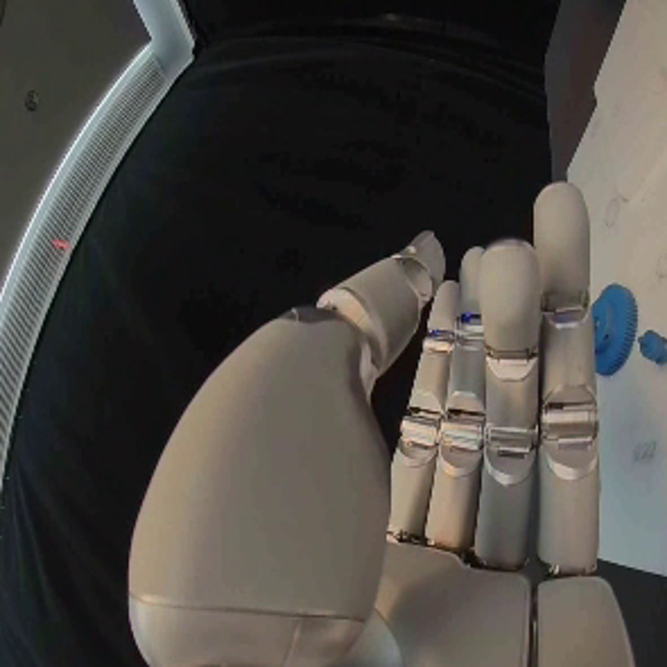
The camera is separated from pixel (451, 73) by 809 mm.
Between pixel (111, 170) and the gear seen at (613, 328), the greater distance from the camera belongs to pixel (111, 170).
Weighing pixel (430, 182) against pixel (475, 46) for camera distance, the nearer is pixel (430, 182).
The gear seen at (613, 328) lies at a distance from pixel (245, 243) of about 794 mm.
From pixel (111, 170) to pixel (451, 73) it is 1522 mm.
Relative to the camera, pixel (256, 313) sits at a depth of 723 mm.
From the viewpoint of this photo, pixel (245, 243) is 800 mm away.
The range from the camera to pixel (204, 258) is 830 mm.
